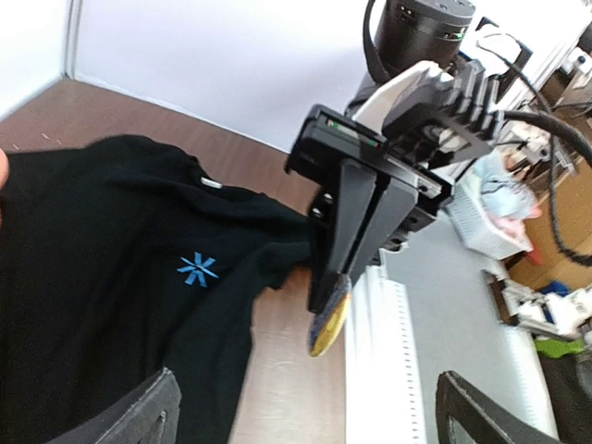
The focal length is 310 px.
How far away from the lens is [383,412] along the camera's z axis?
14.15 inches

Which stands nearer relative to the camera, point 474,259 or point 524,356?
point 524,356

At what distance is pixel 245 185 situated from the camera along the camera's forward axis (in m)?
0.54

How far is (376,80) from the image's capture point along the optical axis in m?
0.20

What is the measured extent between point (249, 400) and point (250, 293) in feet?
0.42

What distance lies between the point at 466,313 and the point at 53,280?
707mm

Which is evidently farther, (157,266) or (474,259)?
(474,259)

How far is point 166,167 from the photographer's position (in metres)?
0.46

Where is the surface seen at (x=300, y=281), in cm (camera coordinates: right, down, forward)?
(-0.6, 7.5, 45.3)

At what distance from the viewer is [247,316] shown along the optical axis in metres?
0.36

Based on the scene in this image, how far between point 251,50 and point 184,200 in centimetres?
35.0

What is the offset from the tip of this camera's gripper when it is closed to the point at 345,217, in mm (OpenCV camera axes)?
(20, -59, 64)

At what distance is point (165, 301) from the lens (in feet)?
1.10

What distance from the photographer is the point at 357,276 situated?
0.515 ft

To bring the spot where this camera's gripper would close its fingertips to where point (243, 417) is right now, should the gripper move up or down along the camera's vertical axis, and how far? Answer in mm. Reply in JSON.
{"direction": "down", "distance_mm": 149}

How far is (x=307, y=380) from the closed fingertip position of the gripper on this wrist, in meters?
0.29

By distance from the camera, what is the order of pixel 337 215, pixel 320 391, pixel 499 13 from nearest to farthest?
pixel 337 215 → pixel 320 391 → pixel 499 13

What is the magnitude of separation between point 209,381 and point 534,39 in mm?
871

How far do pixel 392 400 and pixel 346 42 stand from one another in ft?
2.06

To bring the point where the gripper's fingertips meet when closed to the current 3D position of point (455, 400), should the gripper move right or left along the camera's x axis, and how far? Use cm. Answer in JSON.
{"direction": "right", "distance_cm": 4.4}

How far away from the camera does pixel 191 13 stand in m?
0.50

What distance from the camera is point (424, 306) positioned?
1.746 feet

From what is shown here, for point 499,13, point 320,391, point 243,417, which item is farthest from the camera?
point 499,13

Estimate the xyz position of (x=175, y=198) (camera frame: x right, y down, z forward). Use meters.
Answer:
(-0.191, -0.048, 0.433)

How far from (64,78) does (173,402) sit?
2.558 feet

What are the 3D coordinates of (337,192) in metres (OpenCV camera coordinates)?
(0.017, -0.020, 0.161)

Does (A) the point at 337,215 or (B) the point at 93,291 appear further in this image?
(B) the point at 93,291
